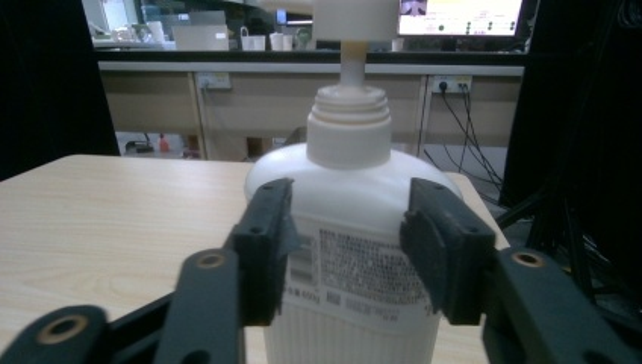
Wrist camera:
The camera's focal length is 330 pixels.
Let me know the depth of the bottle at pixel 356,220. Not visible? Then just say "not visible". 13 cm.
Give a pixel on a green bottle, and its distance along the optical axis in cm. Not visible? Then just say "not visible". not visible
